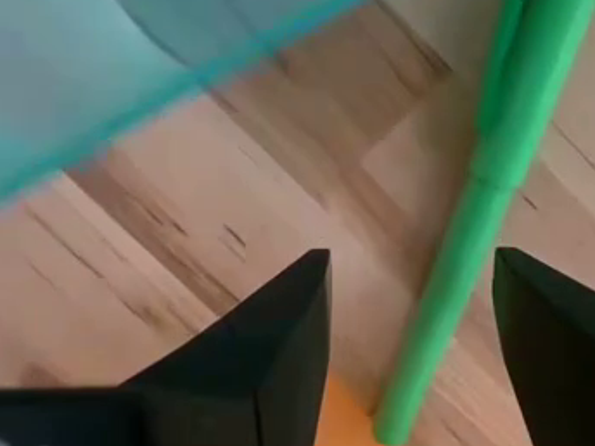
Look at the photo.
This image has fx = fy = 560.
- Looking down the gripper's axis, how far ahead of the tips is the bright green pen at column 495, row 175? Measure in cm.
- About 1.5 centimeters
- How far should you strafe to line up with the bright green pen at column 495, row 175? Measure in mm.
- 16 millimeters to the right
